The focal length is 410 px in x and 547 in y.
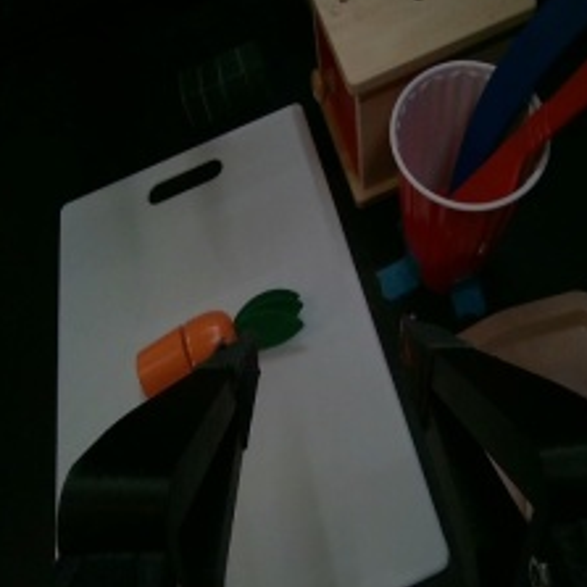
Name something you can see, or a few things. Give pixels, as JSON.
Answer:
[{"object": "carrot", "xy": [204, 348]}]

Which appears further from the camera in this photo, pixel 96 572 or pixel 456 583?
pixel 456 583

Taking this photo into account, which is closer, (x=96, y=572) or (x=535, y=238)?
(x=96, y=572)

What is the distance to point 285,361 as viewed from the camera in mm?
335

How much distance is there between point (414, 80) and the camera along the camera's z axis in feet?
0.930

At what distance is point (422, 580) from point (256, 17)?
1.680 ft

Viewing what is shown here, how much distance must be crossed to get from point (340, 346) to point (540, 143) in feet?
0.569

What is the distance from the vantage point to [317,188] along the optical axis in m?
0.401

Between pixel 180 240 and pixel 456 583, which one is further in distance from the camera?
pixel 180 240

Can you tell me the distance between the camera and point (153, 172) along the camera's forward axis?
0.450 meters

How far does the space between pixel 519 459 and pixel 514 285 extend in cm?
28.5

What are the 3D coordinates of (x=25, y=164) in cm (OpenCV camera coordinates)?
(-32.5, -11.7, 50.7)

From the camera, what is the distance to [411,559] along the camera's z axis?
26.1 cm

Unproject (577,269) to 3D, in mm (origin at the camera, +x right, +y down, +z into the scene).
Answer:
(227, -14, 320)

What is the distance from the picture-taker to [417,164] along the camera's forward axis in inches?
12.31

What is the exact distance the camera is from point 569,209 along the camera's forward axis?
1.130 ft

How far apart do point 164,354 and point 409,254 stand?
210 mm

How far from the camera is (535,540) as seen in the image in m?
0.073
